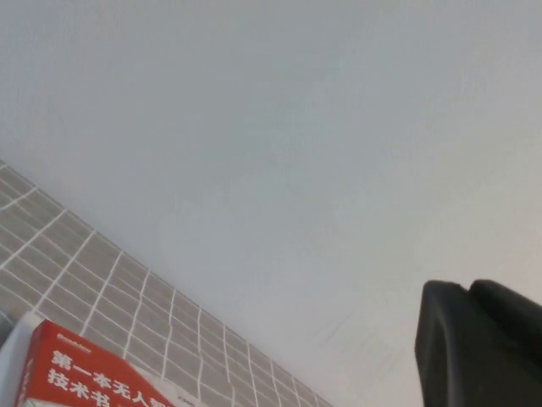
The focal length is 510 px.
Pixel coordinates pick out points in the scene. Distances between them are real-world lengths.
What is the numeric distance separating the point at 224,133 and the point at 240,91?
5.8cm

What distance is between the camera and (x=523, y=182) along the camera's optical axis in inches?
29.00

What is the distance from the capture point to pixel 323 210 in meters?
0.73

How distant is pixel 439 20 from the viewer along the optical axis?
65.4 cm

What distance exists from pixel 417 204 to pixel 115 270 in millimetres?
423

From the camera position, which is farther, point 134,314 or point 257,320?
point 257,320

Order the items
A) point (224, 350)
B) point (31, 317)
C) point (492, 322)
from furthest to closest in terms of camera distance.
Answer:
point (224, 350) → point (31, 317) → point (492, 322)

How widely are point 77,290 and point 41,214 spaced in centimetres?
14.8

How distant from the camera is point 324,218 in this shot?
73.1cm

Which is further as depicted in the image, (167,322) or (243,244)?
(243,244)

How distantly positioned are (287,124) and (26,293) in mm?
376

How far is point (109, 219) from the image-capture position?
0.71m

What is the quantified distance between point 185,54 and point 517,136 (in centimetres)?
46.1

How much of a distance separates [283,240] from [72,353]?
0.40 m

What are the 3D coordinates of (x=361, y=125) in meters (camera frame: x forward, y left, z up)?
(0.689, -0.128, 0.113)

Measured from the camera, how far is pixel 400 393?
0.85m

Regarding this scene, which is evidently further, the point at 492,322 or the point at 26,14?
the point at 26,14

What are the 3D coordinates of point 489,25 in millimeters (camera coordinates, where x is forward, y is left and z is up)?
(662, -285, 236)

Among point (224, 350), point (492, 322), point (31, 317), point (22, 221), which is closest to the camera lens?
point (492, 322)

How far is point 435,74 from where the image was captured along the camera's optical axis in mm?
675

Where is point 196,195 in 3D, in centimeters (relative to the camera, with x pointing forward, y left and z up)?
(70.6, 9.6, 2.0)

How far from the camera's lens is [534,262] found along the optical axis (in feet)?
2.57

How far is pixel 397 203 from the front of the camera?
0.73m
